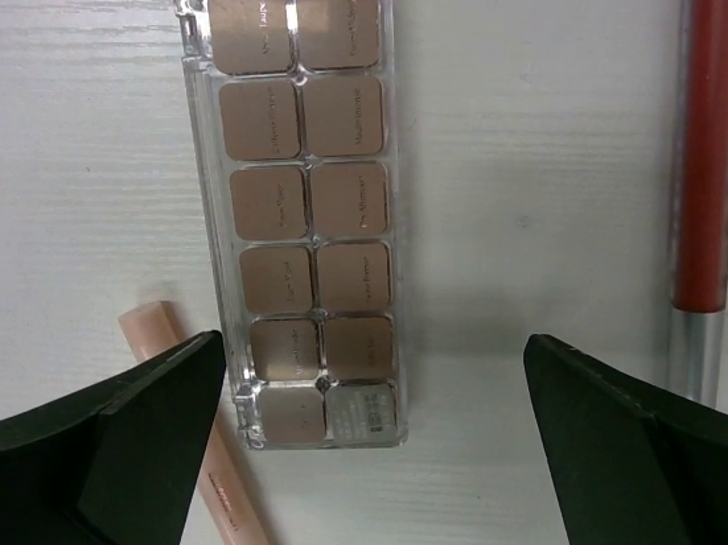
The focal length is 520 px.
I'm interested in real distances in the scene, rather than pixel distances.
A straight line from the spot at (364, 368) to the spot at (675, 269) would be 3.6 in long.
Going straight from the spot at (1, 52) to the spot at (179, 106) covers 1.9 in.
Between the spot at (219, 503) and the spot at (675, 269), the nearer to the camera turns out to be the spot at (675, 269).
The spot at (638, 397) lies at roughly 3.6 in from the camera.
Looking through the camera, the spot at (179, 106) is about 5.4 in away.
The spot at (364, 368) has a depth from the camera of 5.9 in.
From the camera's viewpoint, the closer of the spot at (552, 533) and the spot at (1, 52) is the spot at (1, 52).
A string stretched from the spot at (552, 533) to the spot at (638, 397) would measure 4.2 in.
